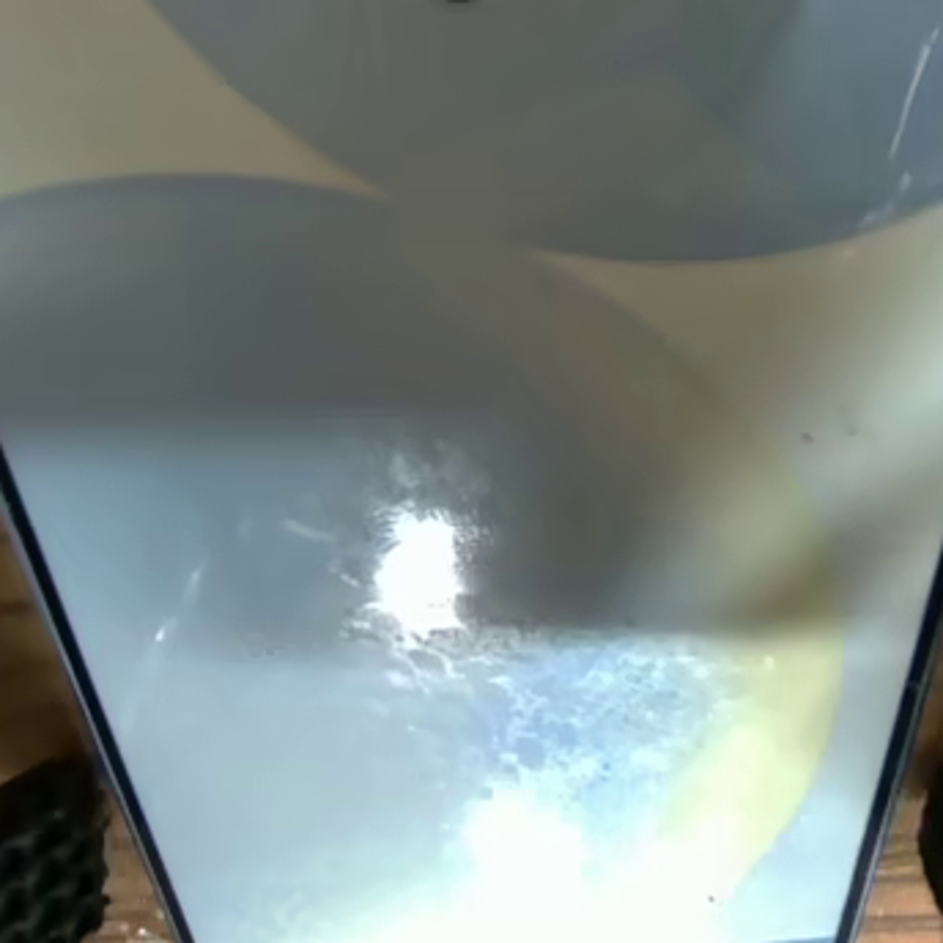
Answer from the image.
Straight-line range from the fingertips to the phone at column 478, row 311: 55 mm.
